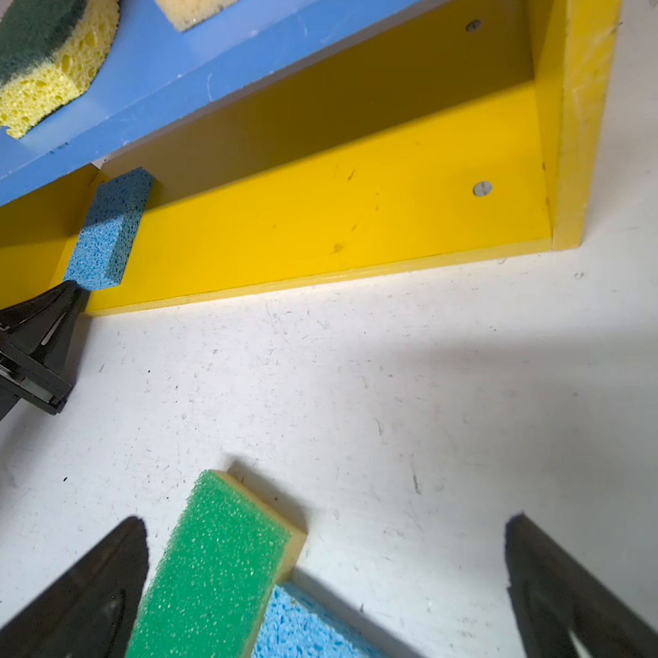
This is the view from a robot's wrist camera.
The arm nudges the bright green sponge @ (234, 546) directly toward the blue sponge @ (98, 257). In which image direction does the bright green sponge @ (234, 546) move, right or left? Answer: left
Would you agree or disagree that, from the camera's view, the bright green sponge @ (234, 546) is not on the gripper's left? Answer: disagree
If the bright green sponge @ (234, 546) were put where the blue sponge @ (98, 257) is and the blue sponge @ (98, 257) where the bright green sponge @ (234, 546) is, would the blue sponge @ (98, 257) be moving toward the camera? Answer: yes
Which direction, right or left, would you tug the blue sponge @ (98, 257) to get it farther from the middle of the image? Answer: left
